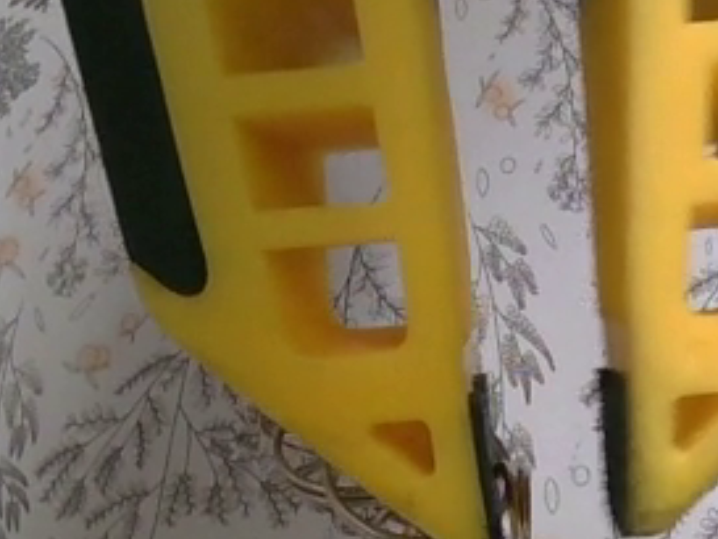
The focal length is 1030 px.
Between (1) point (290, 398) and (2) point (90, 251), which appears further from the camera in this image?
(2) point (90, 251)

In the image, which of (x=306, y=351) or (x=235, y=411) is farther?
(x=235, y=411)

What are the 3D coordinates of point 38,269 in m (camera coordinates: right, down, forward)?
(-0.126, 0.000, 0.430)

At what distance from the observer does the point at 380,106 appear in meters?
0.080

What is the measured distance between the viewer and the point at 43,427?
0.400 m

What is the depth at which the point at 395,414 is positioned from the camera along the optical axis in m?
0.088

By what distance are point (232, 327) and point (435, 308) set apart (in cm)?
1.7

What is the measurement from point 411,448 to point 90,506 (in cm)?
31.3

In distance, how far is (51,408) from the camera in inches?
15.83

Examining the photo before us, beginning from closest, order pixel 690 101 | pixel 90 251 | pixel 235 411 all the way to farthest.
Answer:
pixel 690 101 → pixel 235 411 → pixel 90 251

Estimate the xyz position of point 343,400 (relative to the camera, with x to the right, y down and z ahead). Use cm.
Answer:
(-0.1, 1.1, 8.8)

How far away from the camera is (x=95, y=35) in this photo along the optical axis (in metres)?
0.082

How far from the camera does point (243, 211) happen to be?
0.276 feet

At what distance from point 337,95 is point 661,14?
25 millimetres

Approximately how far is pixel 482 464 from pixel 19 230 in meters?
0.383

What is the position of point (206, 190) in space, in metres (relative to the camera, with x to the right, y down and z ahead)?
(-0.012, -0.006, 0.084)

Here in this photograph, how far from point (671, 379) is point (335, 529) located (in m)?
0.275

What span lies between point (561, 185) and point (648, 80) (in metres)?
0.292

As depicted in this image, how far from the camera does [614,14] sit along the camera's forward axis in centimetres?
8.2

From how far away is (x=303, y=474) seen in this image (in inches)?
14.01

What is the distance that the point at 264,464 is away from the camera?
363 mm

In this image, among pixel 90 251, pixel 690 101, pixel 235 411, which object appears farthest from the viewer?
pixel 90 251

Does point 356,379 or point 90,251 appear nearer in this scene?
point 356,379
